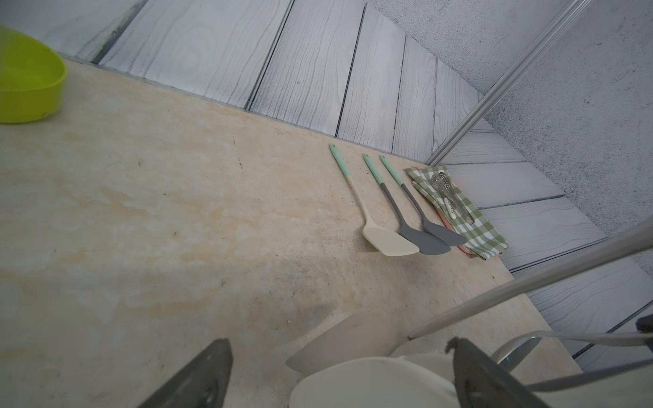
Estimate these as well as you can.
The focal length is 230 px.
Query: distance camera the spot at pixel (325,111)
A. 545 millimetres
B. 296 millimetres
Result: A. 545 millimetres
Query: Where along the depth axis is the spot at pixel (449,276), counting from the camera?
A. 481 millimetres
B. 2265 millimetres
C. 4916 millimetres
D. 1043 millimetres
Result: A. 481 millimetres
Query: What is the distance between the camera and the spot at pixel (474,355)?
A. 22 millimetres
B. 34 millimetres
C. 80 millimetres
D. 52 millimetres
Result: C. 80 millimetres
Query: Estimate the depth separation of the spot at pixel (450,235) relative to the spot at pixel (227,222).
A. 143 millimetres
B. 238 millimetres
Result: B. 238 millimetres
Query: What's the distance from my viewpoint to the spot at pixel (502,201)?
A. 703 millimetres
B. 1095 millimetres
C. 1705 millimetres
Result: A. 703 millimetres
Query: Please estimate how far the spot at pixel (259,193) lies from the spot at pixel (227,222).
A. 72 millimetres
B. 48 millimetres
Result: A. 72 millimetres
